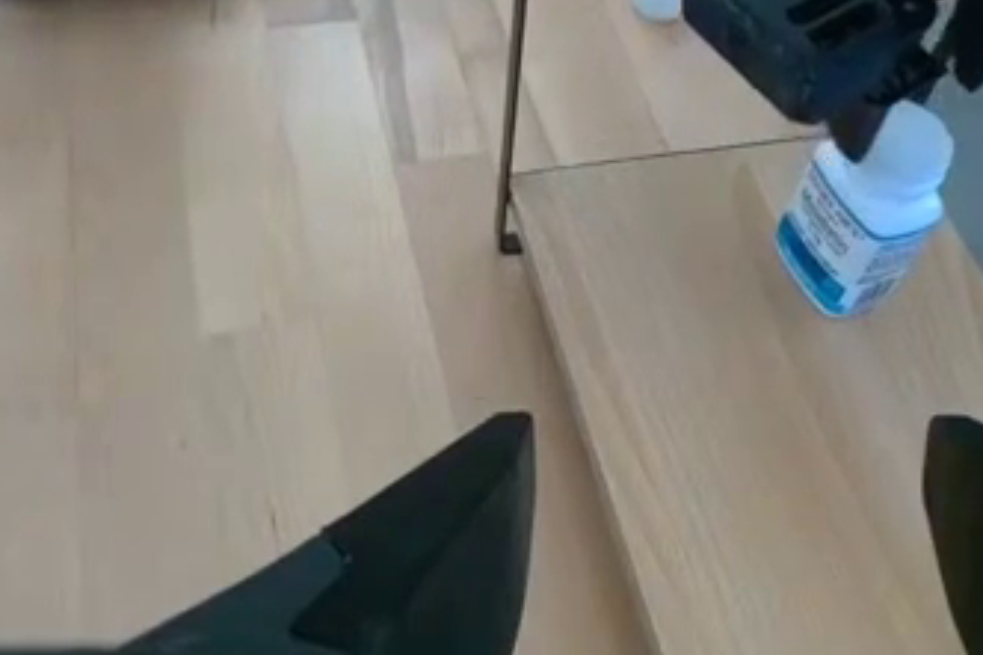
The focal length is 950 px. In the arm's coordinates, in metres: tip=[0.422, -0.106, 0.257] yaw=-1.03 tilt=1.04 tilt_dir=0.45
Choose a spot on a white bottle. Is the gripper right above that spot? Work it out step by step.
White bottle: at (866, 220)
Going straight down, the gripper lands: below the image
Error right in the image: about 0.105 m
Error up in the image: about 0.197 m
Image right, in the arm's axes = (cos(yaw), sin(yaw)) = (cos(-1.03), sin(-1.03)) = (0.515, -0.857)
Image up, in the arm's axes = (-sin(yaw), cos(yaw)) = (0.857, 0.515)
Move = error right * image right + error up * image up = 0.105 * (0.515, -0.857) + 0.197 * (0.857, 0.515) = (0.223, 0.011) m
Goal = tip + move = (0.422, -0.106) + (0.223, 0.011) = (0.645, -0.095) m
Length of the move = sqrt(0.223^2 + 0.011^2) = 0.223 m
Lined up (within 0.02 m)? 0.223 >= 0.02, so no
